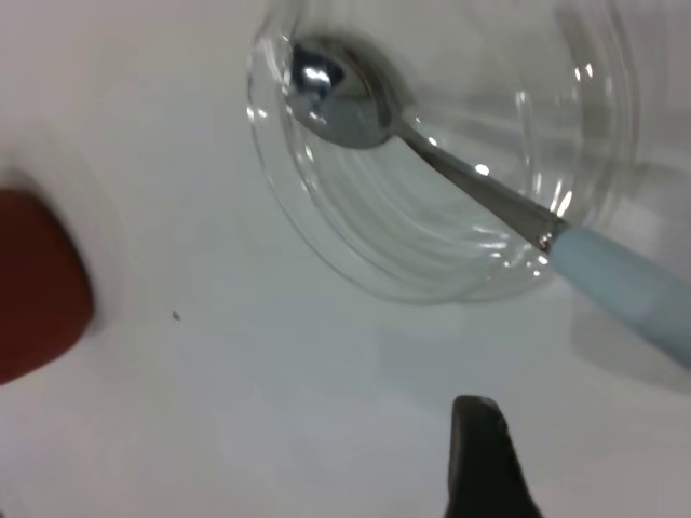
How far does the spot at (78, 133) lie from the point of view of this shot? 265 millimetres
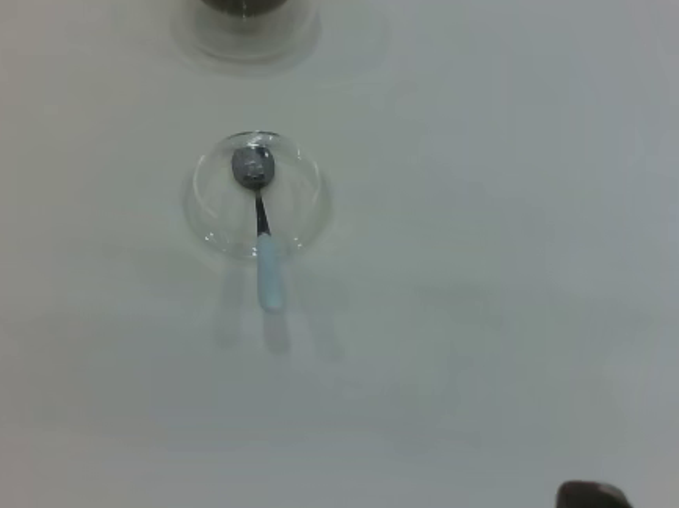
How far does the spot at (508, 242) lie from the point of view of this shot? 559 millimetres
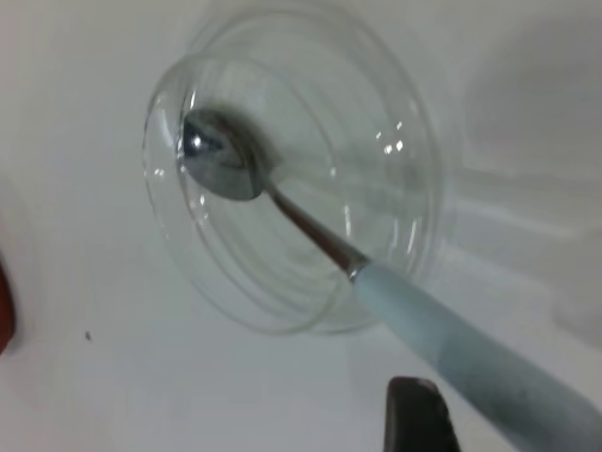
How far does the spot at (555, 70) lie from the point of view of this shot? 144 millimetres
